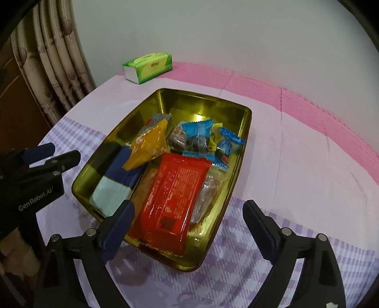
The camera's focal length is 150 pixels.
[INFO] width of the red pack at (173, 194) (centimetres): 5
[INFO] the yellow pack at (151, 145) vs the red pack at (173, 194) nearer: red pack
[INFO] distance the red pack at (173, 194) to the dark blue box at (118, 171) (centimetres): 9
[INFO] point-to-point distance the green tissue box at (149, 67)–the yellow pack at (151, 145) (centimetres): 32
